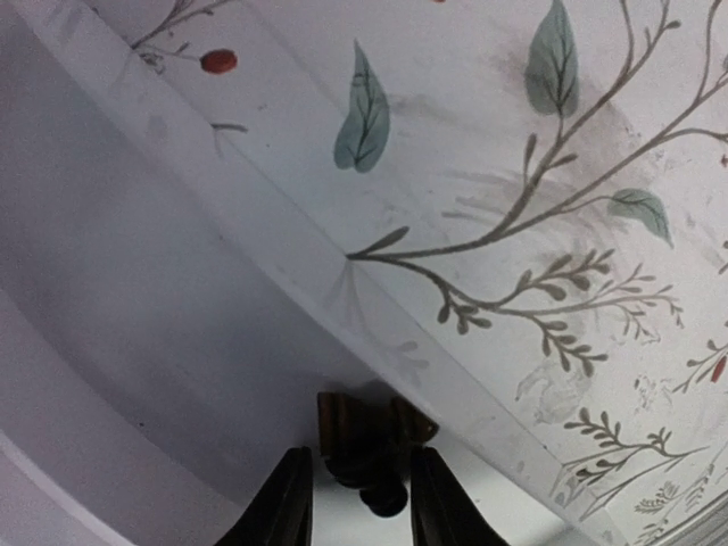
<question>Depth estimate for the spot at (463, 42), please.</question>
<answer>7.0 centimeters</answer>
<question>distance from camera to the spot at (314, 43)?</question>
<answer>7.0 centimeters</answer>
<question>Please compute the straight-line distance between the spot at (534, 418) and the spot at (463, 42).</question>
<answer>9.5 centimeters</answer>
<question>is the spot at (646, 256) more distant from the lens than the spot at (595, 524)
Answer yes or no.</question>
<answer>no</answer>
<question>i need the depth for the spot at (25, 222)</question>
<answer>7.6 centimeters</answer>
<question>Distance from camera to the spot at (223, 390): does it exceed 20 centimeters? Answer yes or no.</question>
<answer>no</answer>
